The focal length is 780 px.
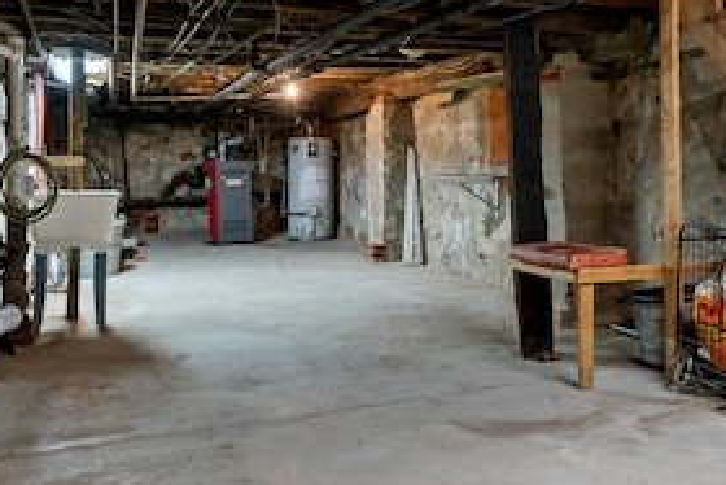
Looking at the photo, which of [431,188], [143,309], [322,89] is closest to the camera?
[143,309]

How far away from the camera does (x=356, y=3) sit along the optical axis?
4.22m

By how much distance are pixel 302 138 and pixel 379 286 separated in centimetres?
470

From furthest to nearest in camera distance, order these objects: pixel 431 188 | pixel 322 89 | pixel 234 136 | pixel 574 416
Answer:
pixel 234 136 → pixel 322 89 → pixel 431 188 → pixel 574 416

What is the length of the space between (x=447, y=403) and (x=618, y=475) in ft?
3.36

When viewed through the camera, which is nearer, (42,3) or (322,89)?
(42,3)

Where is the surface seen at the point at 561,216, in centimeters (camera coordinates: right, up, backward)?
(138, 18, -532)

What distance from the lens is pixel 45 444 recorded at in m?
3.26

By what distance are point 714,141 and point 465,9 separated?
1.76 m

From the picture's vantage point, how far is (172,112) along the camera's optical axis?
12.5m

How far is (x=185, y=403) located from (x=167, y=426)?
1.01 ft

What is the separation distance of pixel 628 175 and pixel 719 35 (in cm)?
198

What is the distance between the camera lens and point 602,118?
17.4ft

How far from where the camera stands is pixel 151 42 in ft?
17.9

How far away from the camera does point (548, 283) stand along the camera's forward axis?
4.25m

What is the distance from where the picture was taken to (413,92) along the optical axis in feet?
26.4

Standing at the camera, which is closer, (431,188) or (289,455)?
(289,455)

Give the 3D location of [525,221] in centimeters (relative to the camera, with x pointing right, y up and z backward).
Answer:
(95, 13, -446)

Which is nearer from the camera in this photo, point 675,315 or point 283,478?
point 283,478

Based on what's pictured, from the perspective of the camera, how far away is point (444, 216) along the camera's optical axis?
7889mm

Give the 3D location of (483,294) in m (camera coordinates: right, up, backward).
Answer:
(1.00, -0.41, -6.40)

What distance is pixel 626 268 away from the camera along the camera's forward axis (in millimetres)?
3631

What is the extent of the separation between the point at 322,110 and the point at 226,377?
8065mm
